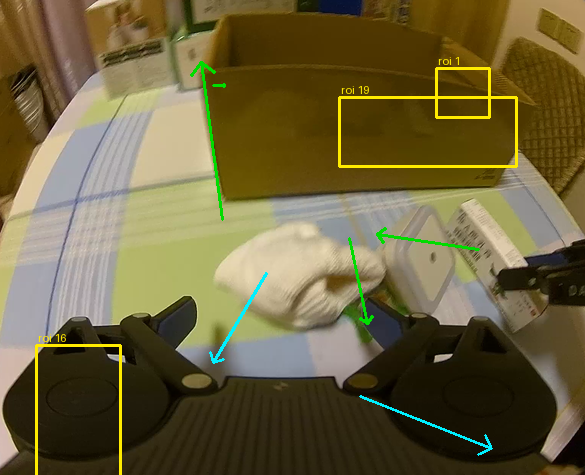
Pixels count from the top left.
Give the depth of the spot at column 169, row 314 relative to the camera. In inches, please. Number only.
4.4
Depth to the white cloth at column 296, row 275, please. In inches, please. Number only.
6.2
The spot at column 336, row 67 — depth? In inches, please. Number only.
6.3
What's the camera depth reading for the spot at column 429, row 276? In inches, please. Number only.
7.1
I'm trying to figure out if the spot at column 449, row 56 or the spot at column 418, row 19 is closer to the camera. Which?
spot at column 449, row 56
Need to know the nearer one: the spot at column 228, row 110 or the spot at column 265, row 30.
spot at column 228, row 110
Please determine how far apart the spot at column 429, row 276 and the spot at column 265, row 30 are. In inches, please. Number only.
13.3
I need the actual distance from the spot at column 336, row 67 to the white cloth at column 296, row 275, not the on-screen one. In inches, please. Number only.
5.3
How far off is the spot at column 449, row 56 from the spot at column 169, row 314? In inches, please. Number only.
18.2
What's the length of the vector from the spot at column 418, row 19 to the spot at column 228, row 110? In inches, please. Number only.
28.7
